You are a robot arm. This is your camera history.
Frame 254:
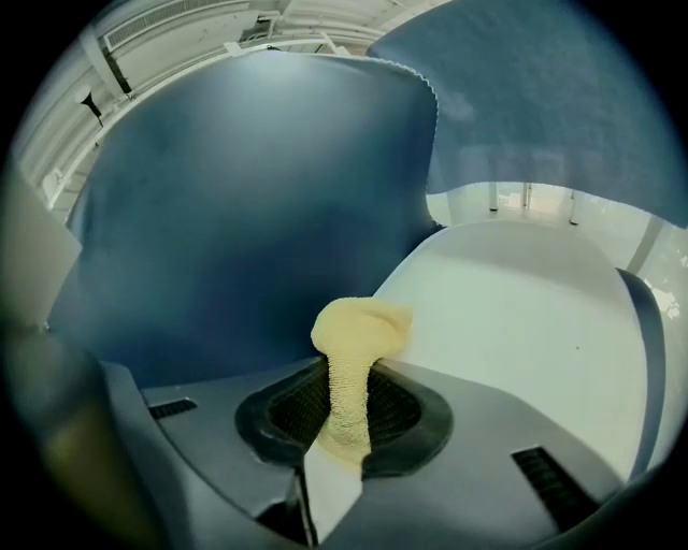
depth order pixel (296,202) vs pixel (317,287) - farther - Pixel (317,287)
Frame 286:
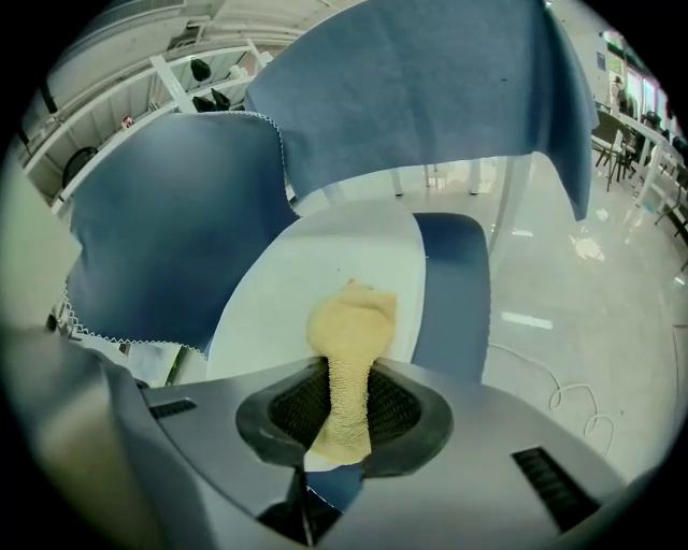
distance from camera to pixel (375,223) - 22.5 cm
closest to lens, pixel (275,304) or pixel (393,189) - Pixel (275,304)
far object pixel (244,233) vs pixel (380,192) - Pixel (380,192)
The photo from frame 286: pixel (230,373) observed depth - 17.1 cm
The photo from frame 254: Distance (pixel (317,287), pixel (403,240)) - 13.9 cm
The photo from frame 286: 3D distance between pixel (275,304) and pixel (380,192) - 121.8 cm
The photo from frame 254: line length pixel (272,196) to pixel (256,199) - 1.5 cm
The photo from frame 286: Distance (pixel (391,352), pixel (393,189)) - 119.0 cm
